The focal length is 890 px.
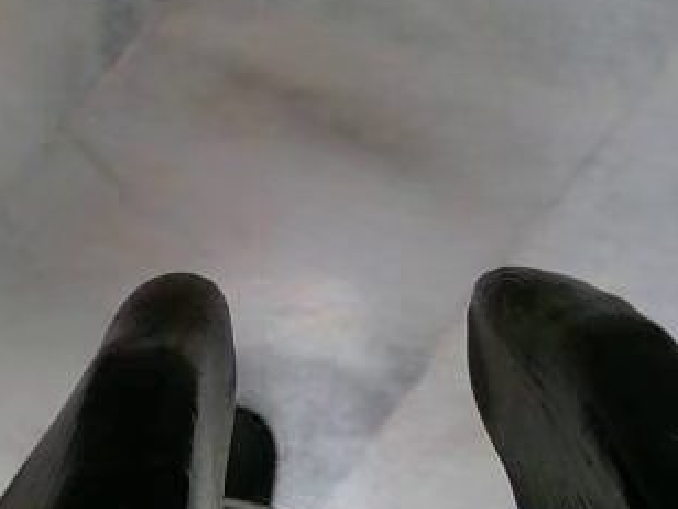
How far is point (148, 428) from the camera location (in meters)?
0.064

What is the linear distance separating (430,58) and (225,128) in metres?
0.164

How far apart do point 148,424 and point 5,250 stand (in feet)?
1.966

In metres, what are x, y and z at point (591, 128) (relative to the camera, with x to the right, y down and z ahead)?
(0.189, -0.095, 0.682)

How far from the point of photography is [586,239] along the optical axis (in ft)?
2.211

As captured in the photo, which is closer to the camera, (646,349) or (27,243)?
(646,349)

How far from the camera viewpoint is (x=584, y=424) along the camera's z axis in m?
0.071

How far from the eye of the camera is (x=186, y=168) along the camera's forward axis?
639 millimetres

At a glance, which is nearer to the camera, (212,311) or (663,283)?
(212,311)

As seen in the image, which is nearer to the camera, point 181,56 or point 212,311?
point 212,311

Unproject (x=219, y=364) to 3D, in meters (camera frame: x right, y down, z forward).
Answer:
(-0.012, 0.011, 0.088)

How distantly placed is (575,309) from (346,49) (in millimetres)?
599

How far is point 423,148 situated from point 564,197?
0.367ft

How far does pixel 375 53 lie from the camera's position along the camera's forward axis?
66.4 cm

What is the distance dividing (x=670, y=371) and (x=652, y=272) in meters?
0.640

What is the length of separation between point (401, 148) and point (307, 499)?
263 millimetres

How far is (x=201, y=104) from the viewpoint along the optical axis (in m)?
0.645

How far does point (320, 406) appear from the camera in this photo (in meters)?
0.637

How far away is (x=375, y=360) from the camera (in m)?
0.644

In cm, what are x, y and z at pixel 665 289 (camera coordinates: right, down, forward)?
(24.2, 2.6, 67.9)

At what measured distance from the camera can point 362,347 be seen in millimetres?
644
